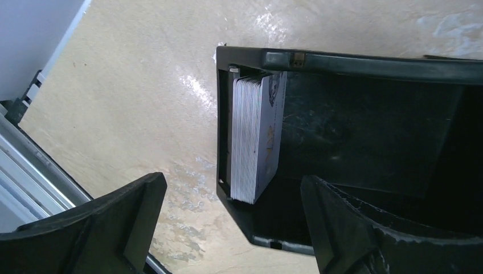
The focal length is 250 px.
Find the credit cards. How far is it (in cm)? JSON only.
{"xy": [253, 137], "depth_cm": 15.7}
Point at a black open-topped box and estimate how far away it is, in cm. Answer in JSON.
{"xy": [370, 65], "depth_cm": 10.8}
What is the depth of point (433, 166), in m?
0.190
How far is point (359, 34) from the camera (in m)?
0.172
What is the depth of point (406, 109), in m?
0.180
